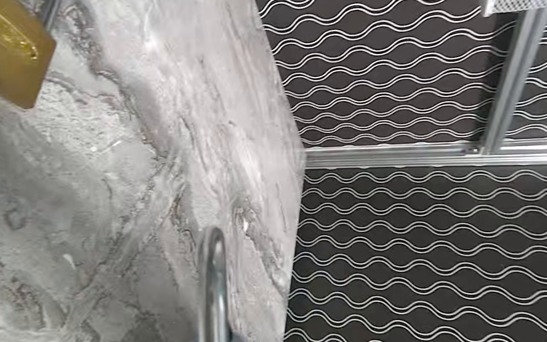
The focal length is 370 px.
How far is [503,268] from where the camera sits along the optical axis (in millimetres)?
756

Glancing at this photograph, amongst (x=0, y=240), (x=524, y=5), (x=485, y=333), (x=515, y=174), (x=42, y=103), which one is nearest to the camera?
(x=0, y=240)

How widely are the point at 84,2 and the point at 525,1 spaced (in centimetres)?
47.3

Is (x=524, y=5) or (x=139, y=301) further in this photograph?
(x=524, y=5)

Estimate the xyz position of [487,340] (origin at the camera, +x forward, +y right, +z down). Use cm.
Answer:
(69.7, 37.2, 28.4)

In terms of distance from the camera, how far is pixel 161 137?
1.135 ft

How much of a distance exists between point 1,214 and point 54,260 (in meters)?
0.05

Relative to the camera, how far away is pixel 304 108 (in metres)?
0.85

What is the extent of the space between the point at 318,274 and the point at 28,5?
74.4 cm

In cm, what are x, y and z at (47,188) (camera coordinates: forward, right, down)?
(22.3, -14.9, 1.1)

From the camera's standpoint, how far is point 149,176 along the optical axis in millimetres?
328

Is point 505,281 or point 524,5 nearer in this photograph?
point 524,5

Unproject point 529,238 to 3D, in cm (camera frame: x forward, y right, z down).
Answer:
(77.6, 48.2, 12.5)

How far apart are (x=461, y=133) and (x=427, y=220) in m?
0.19

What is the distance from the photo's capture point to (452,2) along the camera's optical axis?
0.63 metres

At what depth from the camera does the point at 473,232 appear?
806mm

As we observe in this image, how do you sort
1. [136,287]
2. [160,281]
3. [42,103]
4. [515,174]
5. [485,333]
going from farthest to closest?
[515,174]
[485,333]
[160,281]
[136,287]
[42,103]

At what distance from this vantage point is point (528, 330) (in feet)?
2.27

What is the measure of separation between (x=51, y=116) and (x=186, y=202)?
0.591ft

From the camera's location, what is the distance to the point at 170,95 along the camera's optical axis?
1.191 ft

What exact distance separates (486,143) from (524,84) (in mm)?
138

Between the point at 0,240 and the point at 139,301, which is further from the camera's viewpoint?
the point at 139,301

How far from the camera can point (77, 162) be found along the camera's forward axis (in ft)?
0.81
